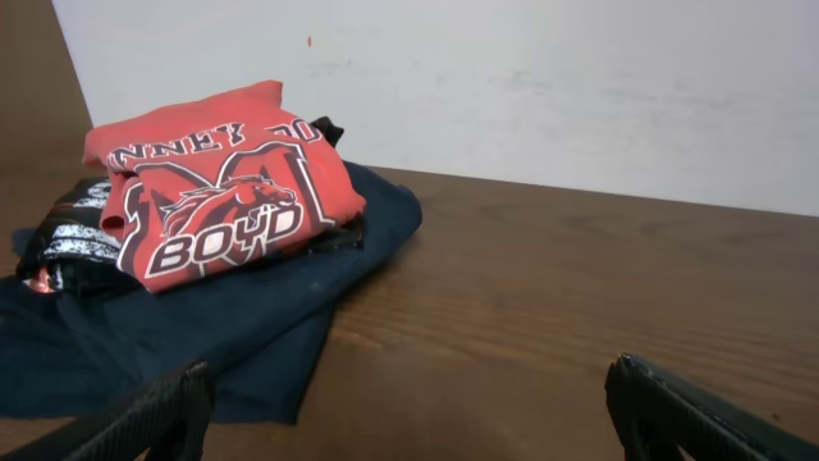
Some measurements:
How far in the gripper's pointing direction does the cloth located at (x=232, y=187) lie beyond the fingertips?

192 mm more.

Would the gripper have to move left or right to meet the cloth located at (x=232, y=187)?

Pretty sure it's left.

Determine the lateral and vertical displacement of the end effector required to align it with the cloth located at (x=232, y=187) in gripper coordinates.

You'd move 120 mm left and 24 mm down.

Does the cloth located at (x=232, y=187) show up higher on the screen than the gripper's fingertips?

Yes.

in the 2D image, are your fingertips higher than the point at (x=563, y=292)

No.

